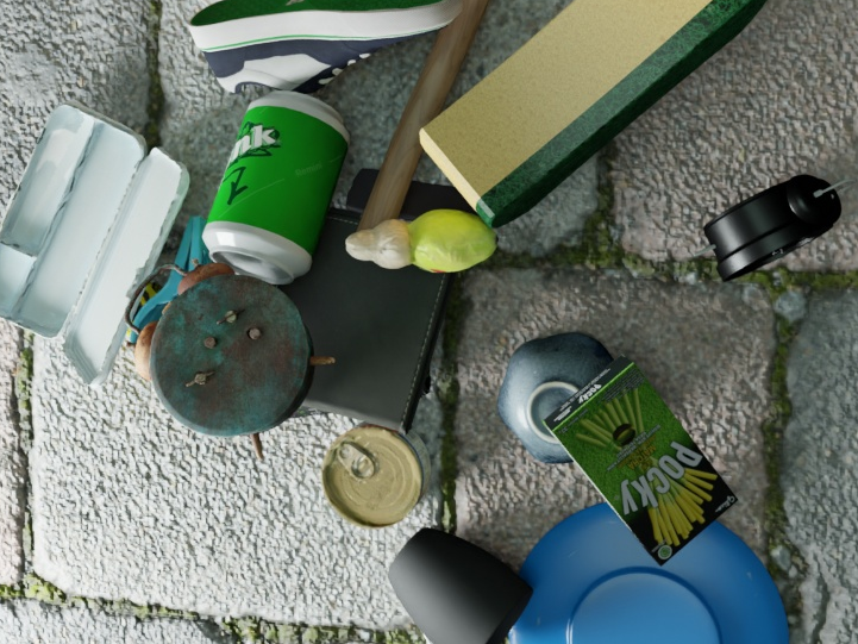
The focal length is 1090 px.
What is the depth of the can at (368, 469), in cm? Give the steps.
Edges: (321, 475), (428, 475)
Actual span ≈ 9.0 cm
Span in the image = 428 − 321 = 107 px
Depth = focal length × actual span ÷ span in the image = 1090 × 9.0 ÷ 107 = 91.7 cm
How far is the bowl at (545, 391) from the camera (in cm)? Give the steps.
Edges: (587, 334), (534, 457)
Actual span ≈ 10.7 cm
Span in the image = √((587 − 534)² + (457 − 334)²) = 134 px
Depth = focal length × actual span ÷ span in the image = 1090 × 10.7 ÷ 134 = 87.0 cm
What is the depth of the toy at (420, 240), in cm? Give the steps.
Edges: (345, 240), (497, 240)
Actual span ≈ 11.5 cm
Span in the image = 497 − 345 = 152 px
Depth = focal length × actual span ÷ span in the image = 1090 × 11.5 ÷ 152 = 82.5 cm
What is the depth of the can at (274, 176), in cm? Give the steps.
Edges: (305, 95), (248, 275)
Actual span ≈ 15.1 cm
Span in the image = √((305 − 248)² + (275 − 95)²) = 189 px
Depth = focal length × actual span ÷ span in the image = 1090 × 15.1 ÷ 189 = 87.1 cm
